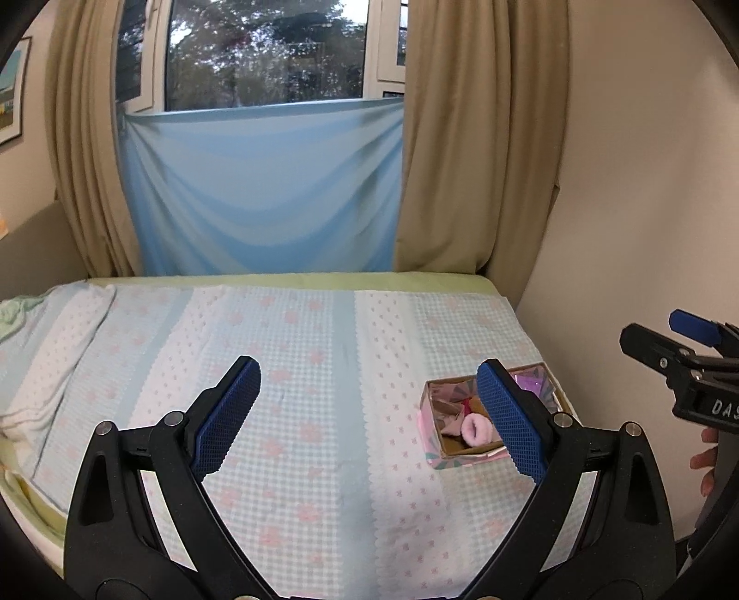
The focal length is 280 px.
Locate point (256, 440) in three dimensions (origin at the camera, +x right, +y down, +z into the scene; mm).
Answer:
(-242, 323, 514)

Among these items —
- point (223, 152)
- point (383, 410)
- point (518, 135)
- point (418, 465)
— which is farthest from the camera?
point (223, 152)

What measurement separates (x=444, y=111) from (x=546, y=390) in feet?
2.72

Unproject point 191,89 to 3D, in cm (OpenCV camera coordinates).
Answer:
(-70.9, -80.2, 75.1)

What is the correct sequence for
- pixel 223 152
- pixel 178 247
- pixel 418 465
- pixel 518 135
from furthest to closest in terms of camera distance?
pixel 178 247 > pixel 223 152 > pixel 518 135 > pixel 418 465

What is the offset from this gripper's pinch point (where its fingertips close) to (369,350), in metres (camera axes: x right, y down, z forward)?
(0.001, 0.131, 0.639)

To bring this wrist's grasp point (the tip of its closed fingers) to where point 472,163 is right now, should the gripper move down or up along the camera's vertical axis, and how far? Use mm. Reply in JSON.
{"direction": "up", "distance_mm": 440}

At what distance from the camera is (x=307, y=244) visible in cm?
113.7

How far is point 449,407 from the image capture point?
563 millimetres

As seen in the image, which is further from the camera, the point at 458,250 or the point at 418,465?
the point at 458,250

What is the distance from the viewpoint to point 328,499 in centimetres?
42.4

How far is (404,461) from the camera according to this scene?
50.4 centimetres

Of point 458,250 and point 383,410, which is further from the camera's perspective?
point 458,250

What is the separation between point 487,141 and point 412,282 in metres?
0.58

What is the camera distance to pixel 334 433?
0.55 metres

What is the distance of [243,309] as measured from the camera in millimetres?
877

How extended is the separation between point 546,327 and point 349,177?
3.075ft

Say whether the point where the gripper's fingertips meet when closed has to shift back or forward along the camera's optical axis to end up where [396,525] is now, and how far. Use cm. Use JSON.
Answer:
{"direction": "forward", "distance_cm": 25.3}

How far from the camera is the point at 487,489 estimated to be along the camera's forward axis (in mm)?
435

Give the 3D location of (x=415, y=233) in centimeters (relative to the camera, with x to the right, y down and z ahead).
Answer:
(16.1, -19.6, 95.8)

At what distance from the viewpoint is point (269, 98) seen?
0.84 meters

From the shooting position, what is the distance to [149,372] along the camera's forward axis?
601 mm

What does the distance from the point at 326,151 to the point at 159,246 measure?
847 mm

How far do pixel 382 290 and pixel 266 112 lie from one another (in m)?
0.80

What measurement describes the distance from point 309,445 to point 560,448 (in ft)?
1.88

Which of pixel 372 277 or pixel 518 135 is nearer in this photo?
pixel 518 135

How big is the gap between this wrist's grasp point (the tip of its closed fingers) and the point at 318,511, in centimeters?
46.9
